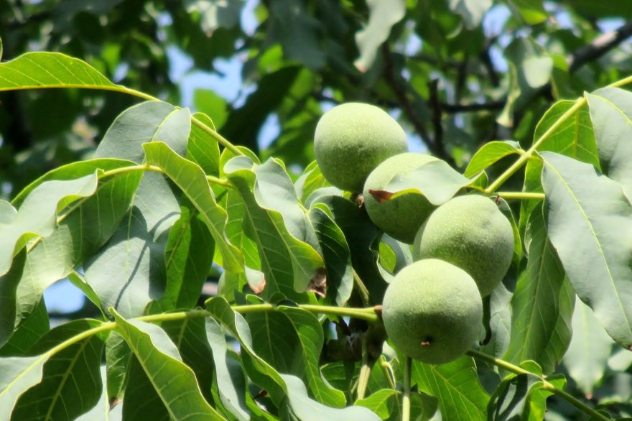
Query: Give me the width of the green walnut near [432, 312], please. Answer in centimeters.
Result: 4.6 cm
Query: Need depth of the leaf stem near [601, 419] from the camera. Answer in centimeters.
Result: 63.9 cm
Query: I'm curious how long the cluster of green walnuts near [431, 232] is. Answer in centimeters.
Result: 12.4 cm
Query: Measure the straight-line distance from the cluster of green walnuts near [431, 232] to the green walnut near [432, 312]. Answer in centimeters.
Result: 5.4 cm
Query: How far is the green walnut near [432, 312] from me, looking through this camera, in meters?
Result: 0.603 m
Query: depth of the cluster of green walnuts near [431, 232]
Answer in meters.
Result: 0.644 m
